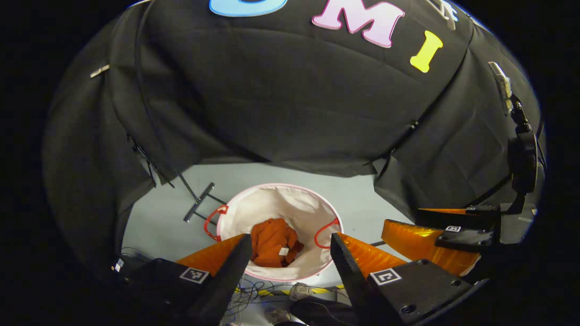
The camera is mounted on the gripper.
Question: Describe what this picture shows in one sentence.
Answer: A wide-angle view from above shows gripper fingers on either side of a white hamper holding an orange-brown cloth item, with black fabric draped behind it.

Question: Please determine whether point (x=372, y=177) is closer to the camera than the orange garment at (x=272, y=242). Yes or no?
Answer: No

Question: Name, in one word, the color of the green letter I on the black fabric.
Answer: Yellow

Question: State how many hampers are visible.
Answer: There is one hamper.

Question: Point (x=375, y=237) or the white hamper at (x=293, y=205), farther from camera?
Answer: Point (x=375, y=237)

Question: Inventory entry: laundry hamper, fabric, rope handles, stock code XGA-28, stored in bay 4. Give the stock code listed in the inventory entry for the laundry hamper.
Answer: XGA-28

